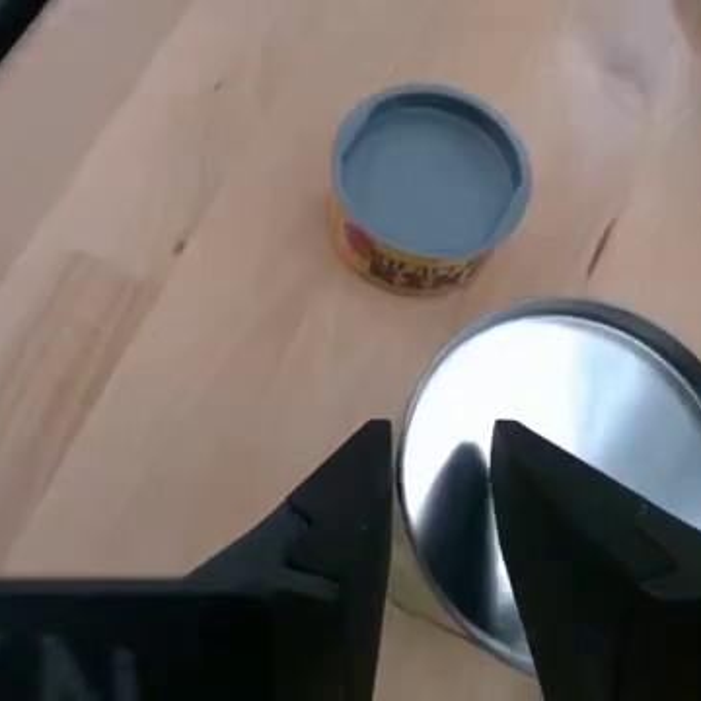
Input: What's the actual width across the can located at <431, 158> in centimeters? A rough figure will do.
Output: Roughly 6 centimetres
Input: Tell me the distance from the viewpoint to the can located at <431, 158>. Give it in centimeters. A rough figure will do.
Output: Roughly 21 centimetres
